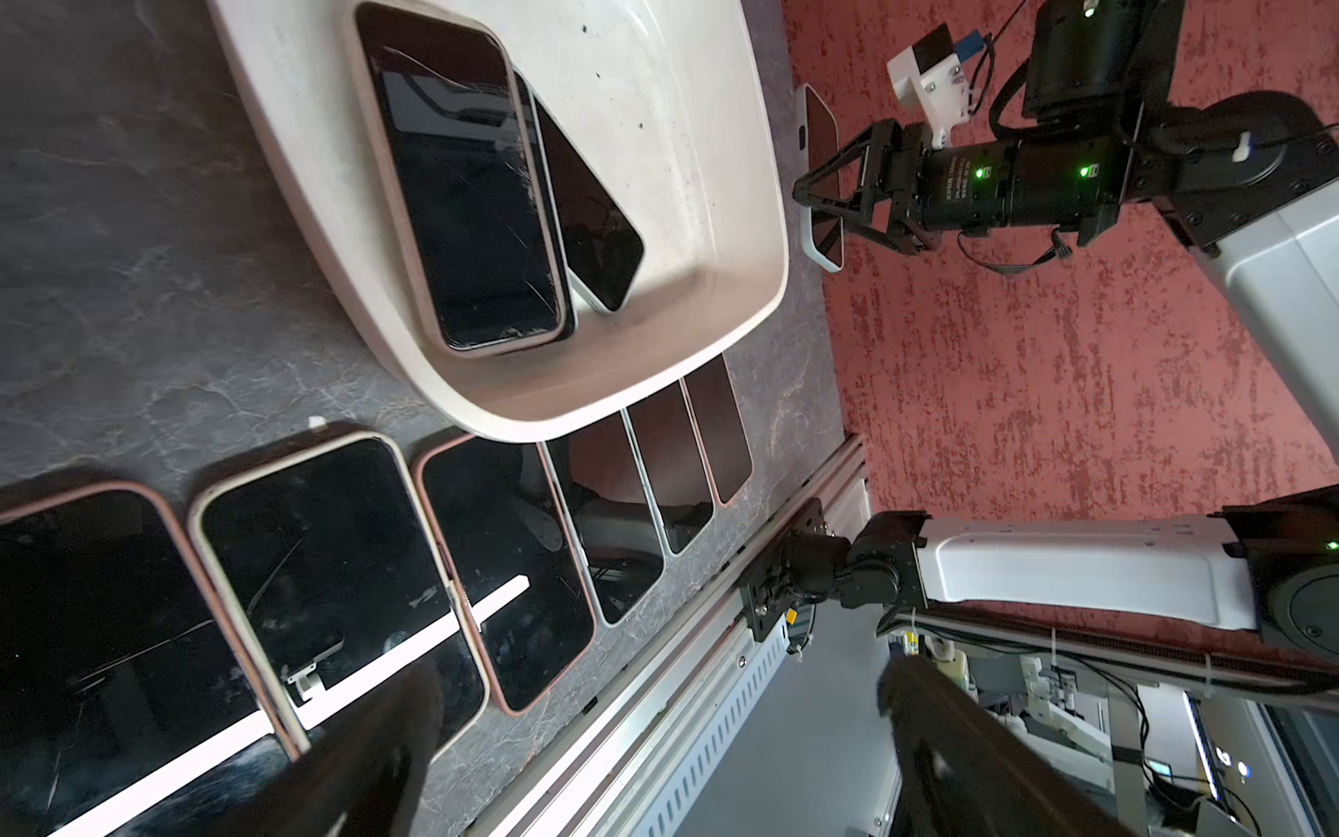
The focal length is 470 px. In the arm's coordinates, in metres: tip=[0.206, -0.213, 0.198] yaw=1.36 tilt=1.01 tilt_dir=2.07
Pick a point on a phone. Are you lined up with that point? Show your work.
Phone: pixel (457, 155)
Going straight down, the gripper lands at: (356, 571)
Error right in the image: about 0.026 m
Error up in the image: about 0.190 m
Image right, in the arm's axes = (cos(yaw), sin(yaw)) = (cos(1.36), sin(1.36)) = (0.209, 0.978)
Image up, in the arm's axes = (-sin(yaw), cos(yaw)) = (-0.978, 0.209)
Move = error right * image right + error up * image up = 0.026 * (0.209, 0.978) + 0.190 * (-0.978, 0.209) = (-0.180, 0.065) m
Goal = tip + move = (0.206, -0.213) + (-0.180, 0.065) = (0.026, -0.148) m
Length of the move = sqrt((-0.180)^2 + 0.065^2) = 0.191 m
Lined up (within 0.02 m)? 0.191 >= 0.02, so no
